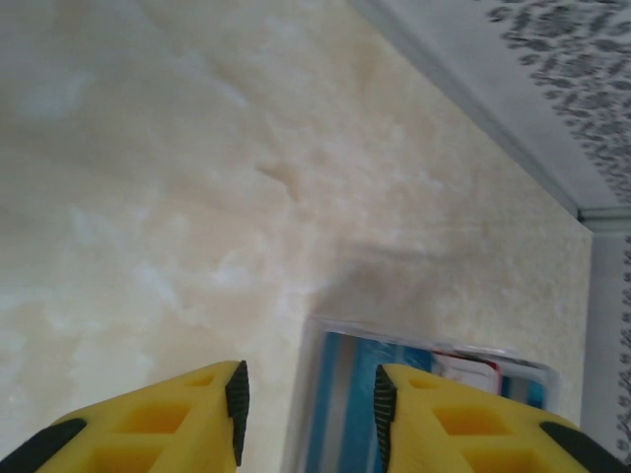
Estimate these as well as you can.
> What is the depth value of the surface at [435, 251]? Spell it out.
Twenty-eight centimetres
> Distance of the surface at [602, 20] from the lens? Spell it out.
Twenty-five centimetres
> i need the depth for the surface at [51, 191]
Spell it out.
Thirteen centimetres
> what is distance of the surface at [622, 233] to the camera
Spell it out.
Fifty-nine centimetres
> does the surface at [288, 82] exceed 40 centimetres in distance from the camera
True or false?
False
